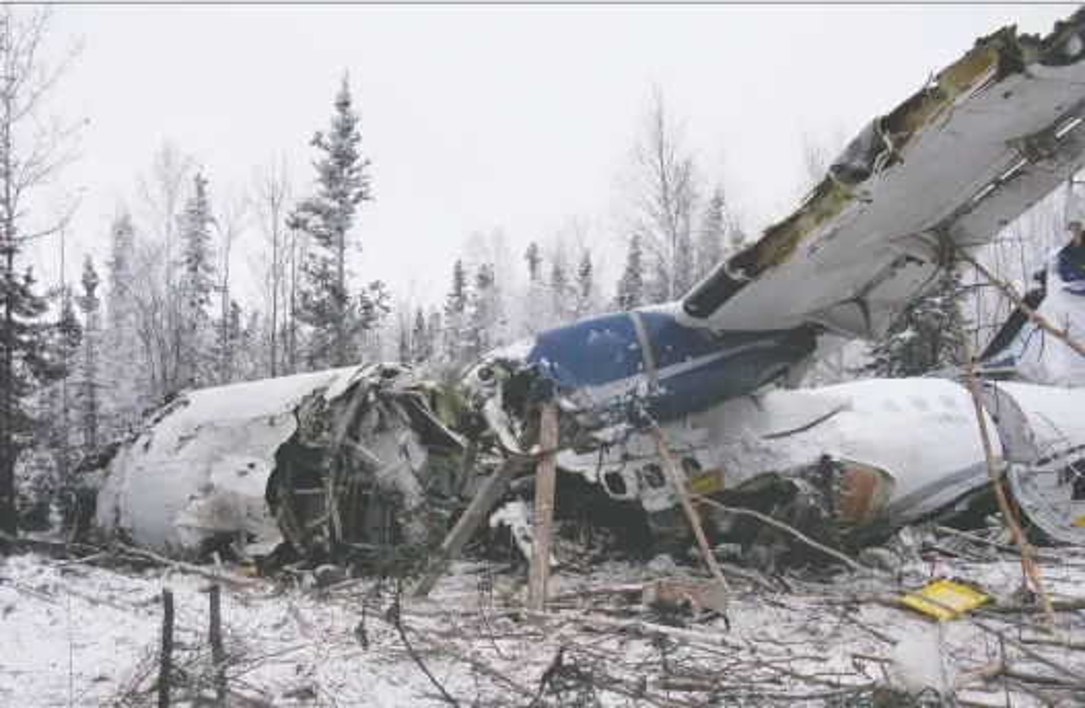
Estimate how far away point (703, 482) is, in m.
6.965
